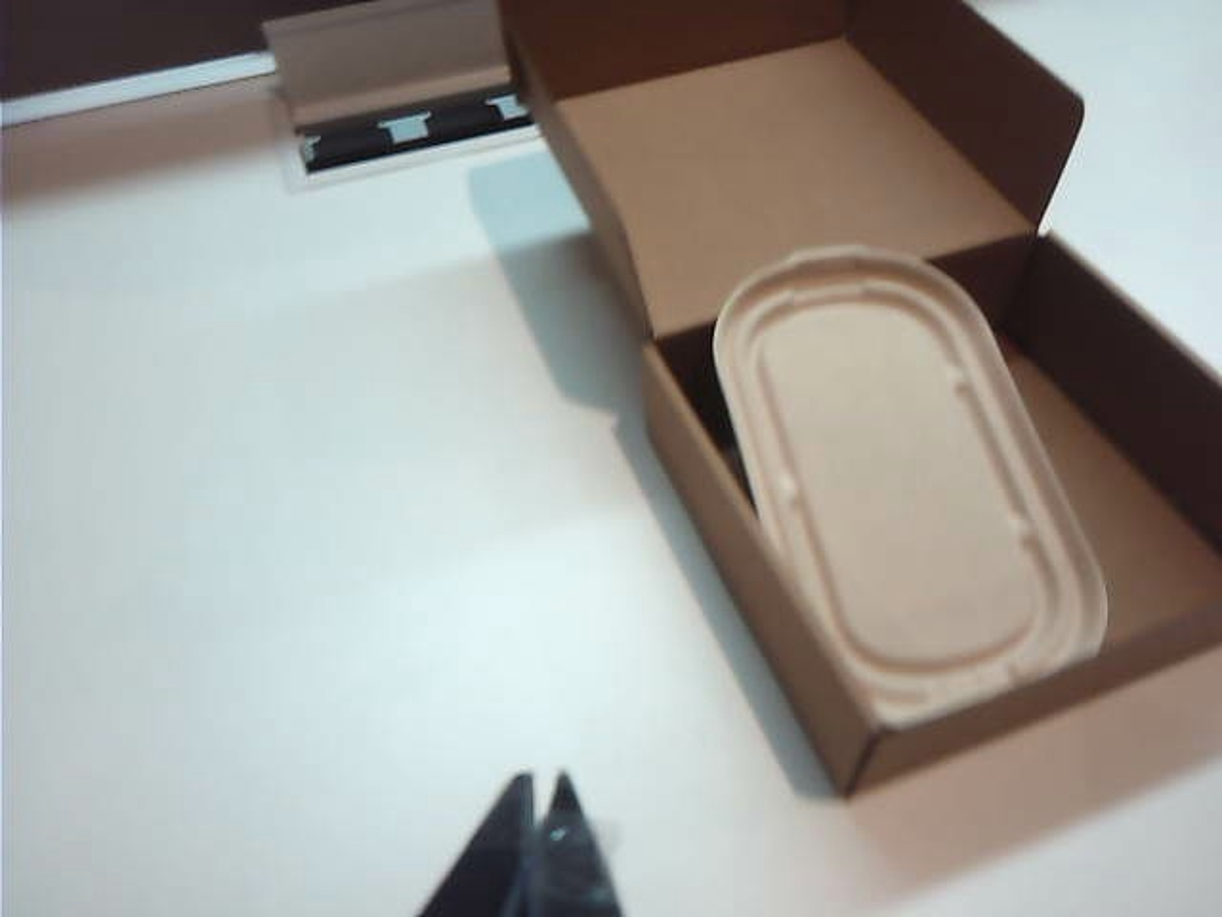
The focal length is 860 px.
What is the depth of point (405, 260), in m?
0.497
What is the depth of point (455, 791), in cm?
31.0
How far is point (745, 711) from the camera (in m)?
0.327
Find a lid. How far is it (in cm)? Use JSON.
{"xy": [919, 520], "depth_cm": 34.5}
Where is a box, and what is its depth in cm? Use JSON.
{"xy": [732, 134], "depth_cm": 46.1}
